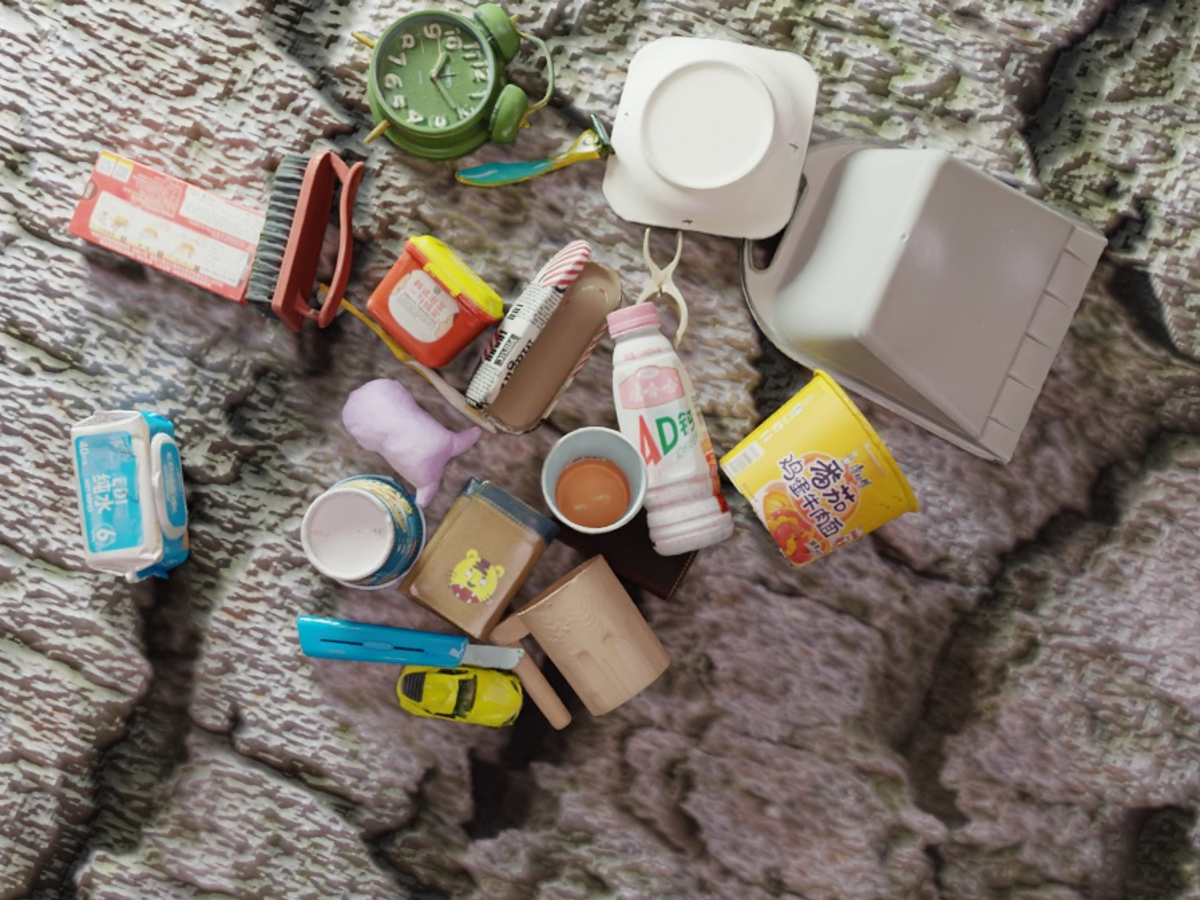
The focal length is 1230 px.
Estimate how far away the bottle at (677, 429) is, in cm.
97.7
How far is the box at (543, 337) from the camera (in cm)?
98.9
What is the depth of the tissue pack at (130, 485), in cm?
97.4
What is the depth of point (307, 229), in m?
0.96
